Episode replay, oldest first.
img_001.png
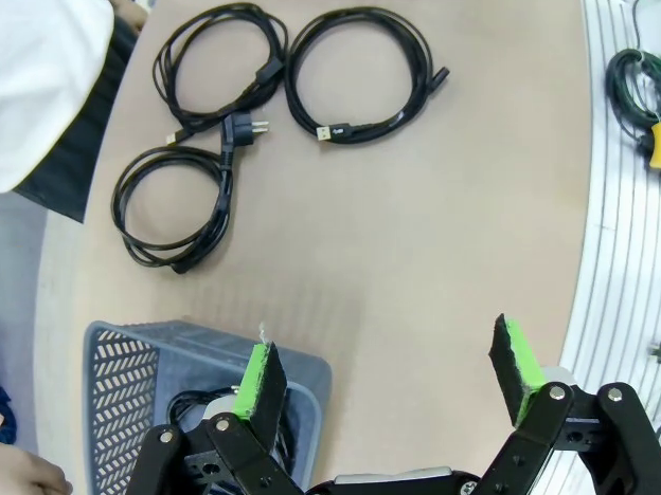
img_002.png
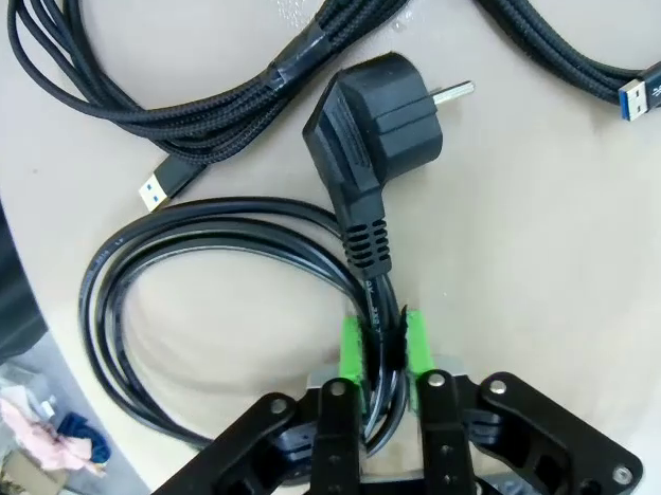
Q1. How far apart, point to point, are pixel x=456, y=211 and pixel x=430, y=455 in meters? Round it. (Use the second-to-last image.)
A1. approx 0.26 m

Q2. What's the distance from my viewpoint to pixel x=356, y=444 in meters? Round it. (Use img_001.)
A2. It's roughly 0.38 m from the lens.

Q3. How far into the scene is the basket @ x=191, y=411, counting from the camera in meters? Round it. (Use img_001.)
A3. Somewhere near 0.40 m.

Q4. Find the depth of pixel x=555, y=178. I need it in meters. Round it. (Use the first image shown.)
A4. Estimated at 0.36 m.

